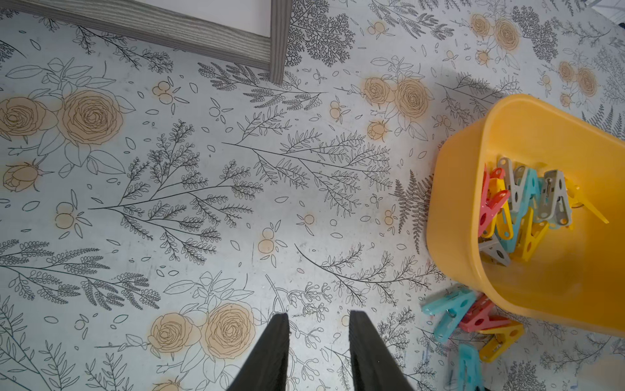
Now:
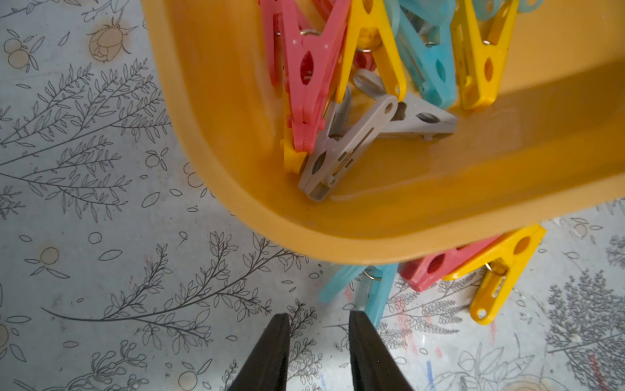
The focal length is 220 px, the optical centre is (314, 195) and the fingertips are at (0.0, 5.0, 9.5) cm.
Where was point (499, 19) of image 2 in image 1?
[540, 226]
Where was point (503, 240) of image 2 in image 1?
[508, 326]
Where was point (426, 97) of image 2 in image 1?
[499, 244]
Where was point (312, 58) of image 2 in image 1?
[485, 216]
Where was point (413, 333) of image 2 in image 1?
[451, 351]
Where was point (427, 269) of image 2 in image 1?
[474, 323]
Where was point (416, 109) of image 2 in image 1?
[497, 247]
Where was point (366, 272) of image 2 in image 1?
[447, 311]
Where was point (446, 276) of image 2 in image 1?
[478, 331]
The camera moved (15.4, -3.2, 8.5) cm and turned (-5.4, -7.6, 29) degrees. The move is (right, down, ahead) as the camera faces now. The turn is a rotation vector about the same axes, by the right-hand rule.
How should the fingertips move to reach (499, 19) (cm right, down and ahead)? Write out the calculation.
Same point in image 1: (540, 226)
Lens distortion: small
With the camera's turn undone = (540, 226) rotated by (5.4, 7.6, -29) degrees = (592, 67)
Shift in x = 592 - 499 = 93 px
Pixels from centre = 592 - 314 = 278 px
Depth = (focal length × move right - pixels from centre × move ahead) / shift = (220 × 15.4 - 278 × 8.5) / 93 = (3388 - 2363) / 93 = 1025 / 93 = 11.0 cm
Right of the camera ≈ 9.3 cm
Down from the camera ≈ -8.3 cm
From the fingertips = (right, down, depth) - fingertips = (9.3, -8.3, 11.0) - (0.0, 5.0, 9.5) = (9.3, -13.3, 1.5) cm
Is that point where the fingertips would close? no
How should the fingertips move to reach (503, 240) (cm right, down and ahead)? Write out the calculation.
Same point in image 1: (508, 326)
Lens distortion: small
With the camera's turn undone = (508, 326) rotated by (5.4, 7.6, -29) degrees = (601, 189)
Shift in x = 601 - 503 = 98 px
Pixels from centre = 601 - 314 = 287 px
Depth = (focal length × move right - pixels from centre × move ahead) / shift = (220 × 15.4 - 287 × 8.5) / 98 = (3388 - 2439.5) / 98 = 948.5 / 98 = 9.7 cm
Right of the camera = (x - centre x) × depth / focal length = (503 - 314) × 9.7 / 220 = 8.3 cm
Down from the camera = (y - centre y) × depth / focal length = (240 - 195) × 9.7 / 220 = 2.0 cm
From the fingertips = (right, down, depth) - fingertips = (8.3, 2.0, 9.7) - (0.0, 5.0, 9.5) = (8.3, -3.0, 0.2) cm
Is that point where the fingertips would close? no
